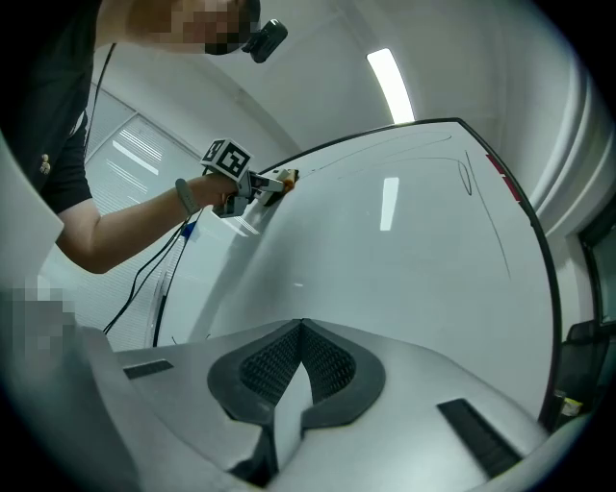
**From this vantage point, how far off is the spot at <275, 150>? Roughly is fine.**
around 71 inches

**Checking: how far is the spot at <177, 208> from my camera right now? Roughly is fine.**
around 8 inches

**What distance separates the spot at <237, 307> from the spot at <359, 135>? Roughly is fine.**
around 21 inches

